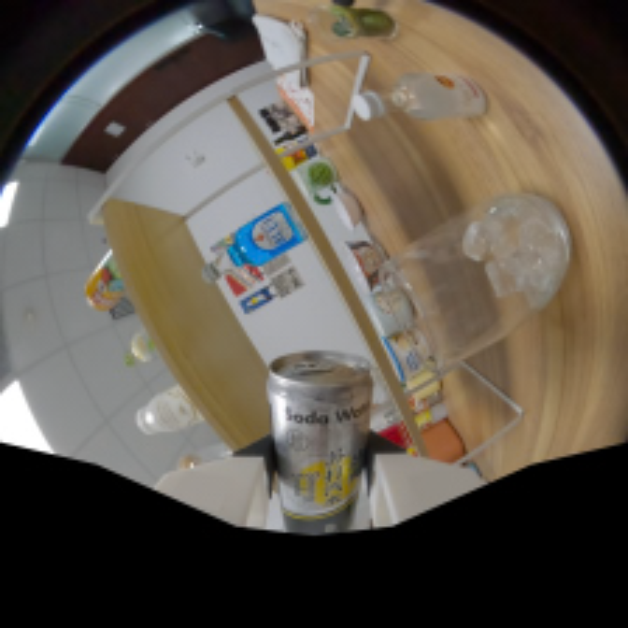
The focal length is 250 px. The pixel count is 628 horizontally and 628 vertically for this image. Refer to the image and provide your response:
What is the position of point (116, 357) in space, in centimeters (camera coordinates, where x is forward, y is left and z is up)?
(144.9, 157.7, -33.3)

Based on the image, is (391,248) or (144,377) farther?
(144,377)

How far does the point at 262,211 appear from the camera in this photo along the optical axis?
1883 mm

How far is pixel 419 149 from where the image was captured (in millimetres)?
204

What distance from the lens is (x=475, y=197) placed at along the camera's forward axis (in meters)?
0.171

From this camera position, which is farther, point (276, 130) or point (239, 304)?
point (239, 304)

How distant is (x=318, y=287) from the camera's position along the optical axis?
202.0 cm

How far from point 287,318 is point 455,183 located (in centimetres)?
193.8

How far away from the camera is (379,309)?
0.588 m

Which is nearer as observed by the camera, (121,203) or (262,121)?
(121,203)

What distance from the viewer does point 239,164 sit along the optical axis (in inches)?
70.25

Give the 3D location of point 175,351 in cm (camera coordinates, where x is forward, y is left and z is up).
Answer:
(20.6, 13.3, -3.5)

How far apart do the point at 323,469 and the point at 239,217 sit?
6.918ft

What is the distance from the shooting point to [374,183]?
1.277ft

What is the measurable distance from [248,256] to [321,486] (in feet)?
0.575

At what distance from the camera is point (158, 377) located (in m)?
1.825

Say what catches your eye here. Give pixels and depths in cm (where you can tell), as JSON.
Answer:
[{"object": "small glass dish", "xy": [363, 21]}, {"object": "pale tiled floor", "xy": [49, 323]}, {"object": "blue sticker", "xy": [264, 234], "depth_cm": 18.4}, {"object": "clear plastic bottle", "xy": [438, 96]}, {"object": "light wood-grain worktop", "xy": [463, 169], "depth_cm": 16.0}]

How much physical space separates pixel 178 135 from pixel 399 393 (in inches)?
111.74
